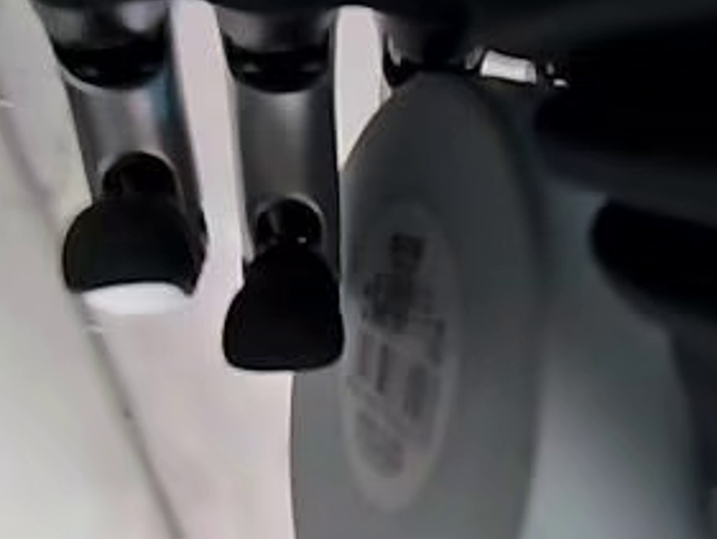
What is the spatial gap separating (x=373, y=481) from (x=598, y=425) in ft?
0.143

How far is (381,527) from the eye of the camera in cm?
10.8

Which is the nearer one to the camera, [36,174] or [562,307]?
[562,307]

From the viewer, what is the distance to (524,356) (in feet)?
0.265

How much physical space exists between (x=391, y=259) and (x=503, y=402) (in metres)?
0.035

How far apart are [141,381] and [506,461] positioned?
2.554 ft

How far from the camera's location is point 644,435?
0.078 m

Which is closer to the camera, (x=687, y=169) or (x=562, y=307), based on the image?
(x=687, y=169)

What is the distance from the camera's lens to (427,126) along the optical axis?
10.4cm

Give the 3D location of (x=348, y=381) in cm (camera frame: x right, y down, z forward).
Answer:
(-0.2, 1.8, 12.7)

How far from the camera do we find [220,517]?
846 mm

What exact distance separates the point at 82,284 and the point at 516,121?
0.064 m

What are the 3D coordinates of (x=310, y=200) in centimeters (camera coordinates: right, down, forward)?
(-0.7, -1.0, 12.9)

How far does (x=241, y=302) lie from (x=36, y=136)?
72.3cm

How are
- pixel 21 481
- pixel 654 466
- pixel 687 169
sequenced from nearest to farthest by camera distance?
pixel 687 169 < pixel 654 466 < pixel 21 481

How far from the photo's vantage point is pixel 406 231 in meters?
0.108

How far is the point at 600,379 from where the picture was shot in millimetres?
78

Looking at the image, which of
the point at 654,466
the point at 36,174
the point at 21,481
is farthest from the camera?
the point at 36,174

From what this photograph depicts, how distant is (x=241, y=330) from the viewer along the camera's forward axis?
0.391 feet

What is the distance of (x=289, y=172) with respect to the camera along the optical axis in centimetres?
12.8

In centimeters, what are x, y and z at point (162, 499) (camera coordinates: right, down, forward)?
(-20.6, 24.2, 82.3)

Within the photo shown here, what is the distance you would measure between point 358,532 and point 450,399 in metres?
0.034

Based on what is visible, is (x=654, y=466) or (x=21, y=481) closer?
(x=654, y=466)
